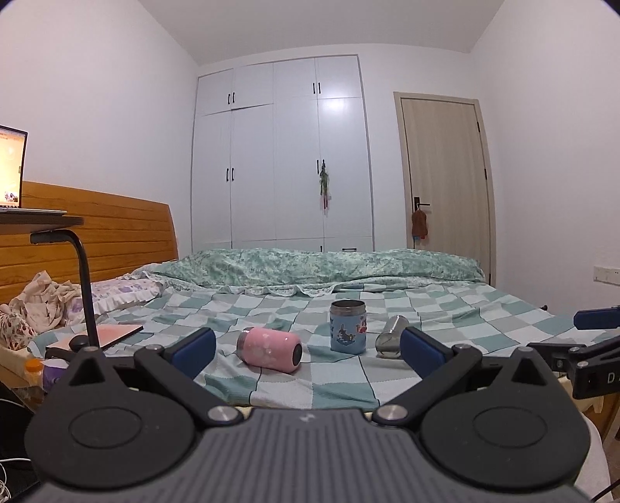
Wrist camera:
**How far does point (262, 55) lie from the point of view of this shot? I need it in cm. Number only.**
242.8

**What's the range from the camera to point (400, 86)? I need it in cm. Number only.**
230.7

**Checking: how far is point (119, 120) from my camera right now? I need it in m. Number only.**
1.496

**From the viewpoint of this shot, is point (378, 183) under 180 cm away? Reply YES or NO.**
NO.

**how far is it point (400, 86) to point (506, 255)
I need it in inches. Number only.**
72.2

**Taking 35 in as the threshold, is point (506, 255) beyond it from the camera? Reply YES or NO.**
YES.

